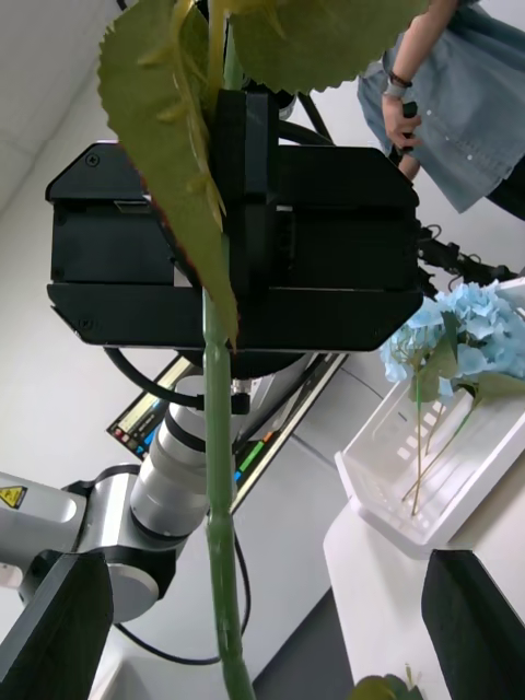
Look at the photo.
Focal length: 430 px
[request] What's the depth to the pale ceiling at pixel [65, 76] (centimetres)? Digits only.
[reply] 231.9
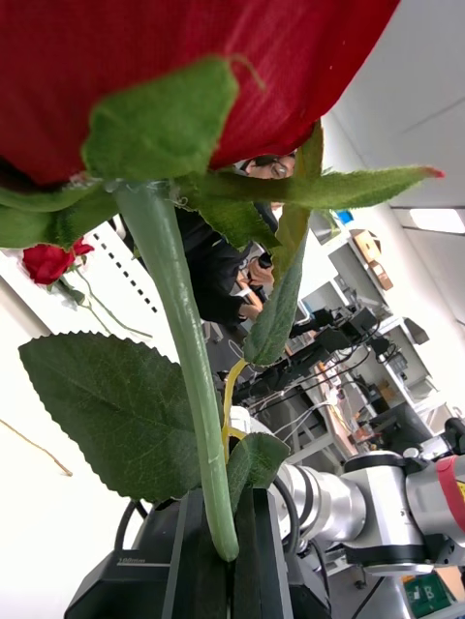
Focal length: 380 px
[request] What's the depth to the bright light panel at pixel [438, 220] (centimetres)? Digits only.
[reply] 402.8
